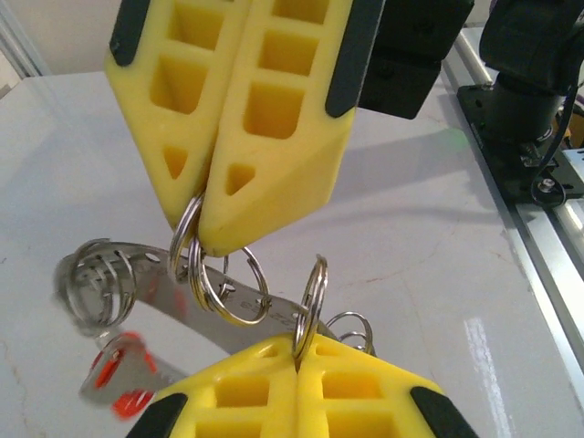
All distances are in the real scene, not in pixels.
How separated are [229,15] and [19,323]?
0.344 metres

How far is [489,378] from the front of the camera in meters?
0.234

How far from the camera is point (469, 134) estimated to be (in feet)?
1.322

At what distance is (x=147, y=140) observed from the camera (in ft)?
0.225

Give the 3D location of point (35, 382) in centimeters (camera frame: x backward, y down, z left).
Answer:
(-26.6, 12.3, 19.3)

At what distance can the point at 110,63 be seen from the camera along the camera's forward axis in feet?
0.232

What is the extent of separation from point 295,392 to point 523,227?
0.320m

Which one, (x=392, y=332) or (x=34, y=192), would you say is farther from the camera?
(x=34, y=192)

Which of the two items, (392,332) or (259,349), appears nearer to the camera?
(259,349)

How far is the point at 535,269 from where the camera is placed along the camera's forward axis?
0.926 feet

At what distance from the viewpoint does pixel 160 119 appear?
0.069 metres

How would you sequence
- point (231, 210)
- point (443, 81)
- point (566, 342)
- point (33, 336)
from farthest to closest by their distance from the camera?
point (443, 81)
point (33, 336)
point (566, 342)
point (231, 210)

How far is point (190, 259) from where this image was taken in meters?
0.072

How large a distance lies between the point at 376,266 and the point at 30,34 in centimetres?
74.8

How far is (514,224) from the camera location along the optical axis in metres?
0.314

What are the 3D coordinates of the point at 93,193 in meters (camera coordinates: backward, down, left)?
(-0.405, -0.028, 0.226)

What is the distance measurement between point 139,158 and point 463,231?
37.2 cm
